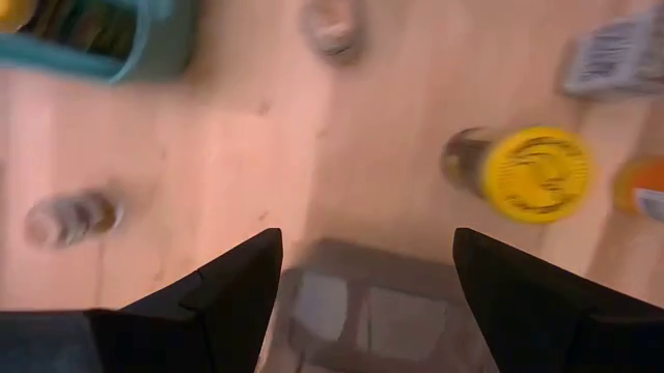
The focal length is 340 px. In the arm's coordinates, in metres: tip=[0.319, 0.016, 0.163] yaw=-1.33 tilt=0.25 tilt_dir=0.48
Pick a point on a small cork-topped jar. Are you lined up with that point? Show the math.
Small cork-topped jar: at (67, 219)
Where the gripper would land: (360, 190)
Offset right in the image ≈ -0.221 m
Offset up in the image ≈ -0.019 m
Image right, in the arm's axes = (cos(yaw), sin(yaw)) = (cos(-1.33), sin(-1.33)) = (0.238, -0.971)
Image up, in the arm's axes = (-sin(yaw), cos(yaw)) = (0.971, 0.238)
Move = offset right × image right + offset up × image up = -0.221 × (0.238, -0.971) + (-0.019) × (0.971, 0.238) = (-0.071, 0.210) m
Goal = tip + move = (0.319, 0.016) + (-0.071, 0.210) = (0.248, 0.226) m
Distance to move = √((-0.071)² + 0.210²) = 0.222 m
Lined up (within 0.02 m)? 0.222 ≥ 0.02, so no
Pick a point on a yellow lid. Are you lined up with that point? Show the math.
Yellow lid: at (535, 172)
Where the gripper would land: (360, 190)
Offset right in the image ≈ 0.083 m
Offset up in the image ≈ 0.021 m
Image right, in the arm's axes = (cos(yaw), sin(yaw)) = (cos(-1.33), sin(-1.33)) = (0.238, -0.971)
Image up, in the arm's axes = (-sin(yaw), cos(yaw)) = (0.971, 0.238)
Move = offset right × image right + offset up × image up = 0.083 × (0.238, -0.971) + 0.021 × (0.971, 0.238) = (0.040, -0.076) m
Goal = tip + move = (0.319, 0.016) + (0.040, -0.076) = (0.359, -0.060) m
Distance to move = √(0.040² + (-0.076)²) = 0.086 m
Lined up (within 0.02 m)? 0.086 ≥ 0.02, so no
